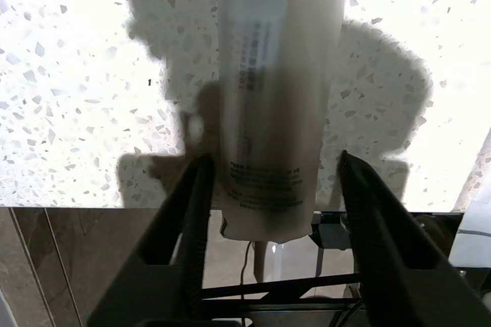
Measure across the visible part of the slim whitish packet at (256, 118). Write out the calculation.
Actual size ≈ 3.8 cm
Endpoints: (219, 117), (324, 121)
Apparent size = √((324 − 219)² + (121 − 117)²) = 105 px
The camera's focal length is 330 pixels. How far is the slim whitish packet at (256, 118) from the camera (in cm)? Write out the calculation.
Distance from the camera = focal length × actual size ÷ apparent size = 330 × 3.8 ÷ 105 = 11.9 cm
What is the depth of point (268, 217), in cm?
13.0
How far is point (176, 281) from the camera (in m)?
0.08
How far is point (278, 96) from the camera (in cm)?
11.0
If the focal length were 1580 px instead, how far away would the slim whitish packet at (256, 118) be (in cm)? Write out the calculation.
Distance from the camera = focal length × actual size ÷ apparent size = 1580 × 3.8 ÷ 105 = 57.2 cm
